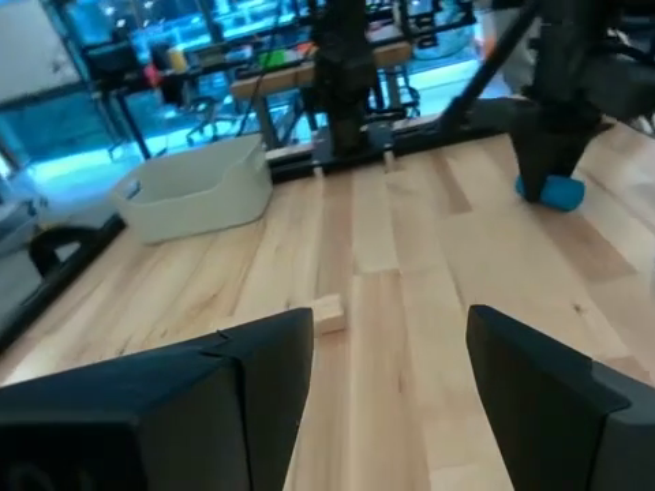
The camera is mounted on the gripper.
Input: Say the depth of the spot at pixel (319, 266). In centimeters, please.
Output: About 44.5 cm
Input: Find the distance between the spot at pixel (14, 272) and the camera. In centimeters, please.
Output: About 294.9 cm
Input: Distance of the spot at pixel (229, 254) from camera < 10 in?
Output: No
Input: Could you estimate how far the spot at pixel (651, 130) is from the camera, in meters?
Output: About 0.516 m
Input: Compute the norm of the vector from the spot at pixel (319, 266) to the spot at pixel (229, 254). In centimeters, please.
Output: About 13.1 cm
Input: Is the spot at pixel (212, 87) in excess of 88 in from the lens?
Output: Yes
